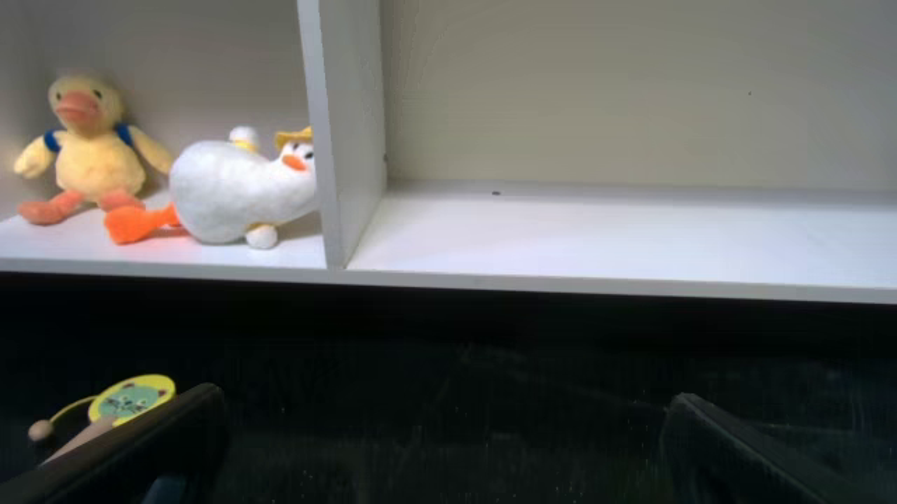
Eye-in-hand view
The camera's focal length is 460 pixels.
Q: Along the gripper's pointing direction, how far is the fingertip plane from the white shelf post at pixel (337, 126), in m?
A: 0.233 metres
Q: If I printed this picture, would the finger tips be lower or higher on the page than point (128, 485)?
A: higher
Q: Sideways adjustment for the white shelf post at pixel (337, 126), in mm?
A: 77 millimetres left
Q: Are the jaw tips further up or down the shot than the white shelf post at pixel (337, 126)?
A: down
